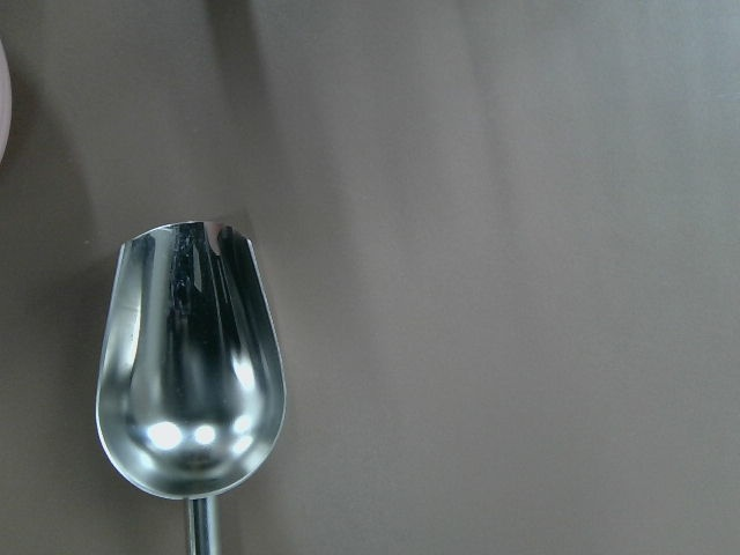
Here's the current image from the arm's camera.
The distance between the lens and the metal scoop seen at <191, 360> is 27.8 cm.
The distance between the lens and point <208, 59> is 30.2 cm.
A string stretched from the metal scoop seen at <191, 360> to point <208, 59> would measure 16.8 cm.
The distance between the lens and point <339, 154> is 31.4 cm.
